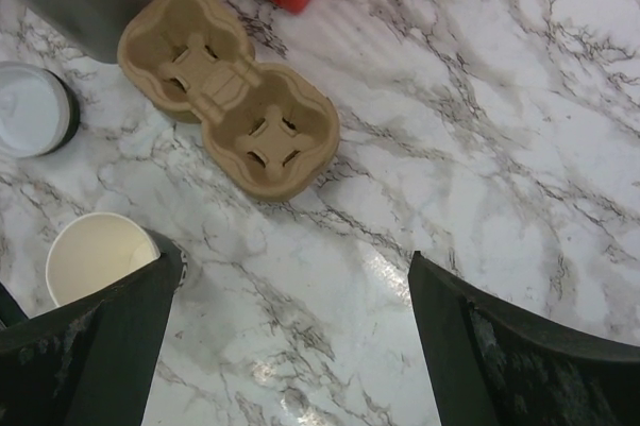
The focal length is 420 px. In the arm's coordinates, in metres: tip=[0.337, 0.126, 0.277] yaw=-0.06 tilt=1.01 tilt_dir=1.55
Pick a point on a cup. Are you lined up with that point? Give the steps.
Cup: pixel (102, 246)
Where the gripper would land if lowered straight down: (315, 271)
Error right in the image ≈ -0.186 m
Error up in the image ≈ 0.023 m
Image right, in the arm's axes = (cos(yaw), sin(yaw)) = (cos(-0.06), sin(-0.06)) = (0.998, -0.060)
Image up, in the arm's axes = (-sin(yaw), cos(yaw)) = (0.060, 0.998)
Move = error right × image right + error up × image up = -0.186 × (0.998, -0.060) + 0.023 × (0.060, 0.998) = (-0.184, 0.034) m
Target = tip + move = (0.337, 0.126) + (-0.184, 0.034) = (0.153, 0.160) m
Length of the move = √((-0.184)² + 0.034²) = 0.187 m
Lined up (within 0.02 m)? 0.187 ≥ 0.02, so no
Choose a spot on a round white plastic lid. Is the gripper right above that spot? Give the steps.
Round white plastic lid: pixel (17, 101)
Where the gripper would land if lowered straight down: (315, 271)
Error right in the image ≈ -0.301 m
Error up in the image ≈ 0.173 m
Image right, in the arm's axes = (cos(yaw), sin(yaw)) = (cos(-0.06), sin(-0.06)) = (0.998, -0.060)
Image up, in the arm's axes = (-sin(yaw), cos(yaw)) = (0.060, 0.998)
Move = error right × image right + error up × image up = -0.301 × (0.998, -0.060) + 0.173 × (0.060, 0.998) = (-0.290, 0.191) m
Target = tip + move = (0.337, 0.126) + (-0.290, 0.191) = (0.047, 0.317) m
Length of the move = √((-0.290)² + 0.191²) = 0.347 m
Lined up (within 0.02 m)? 0.347 ≥ 0.02, so no
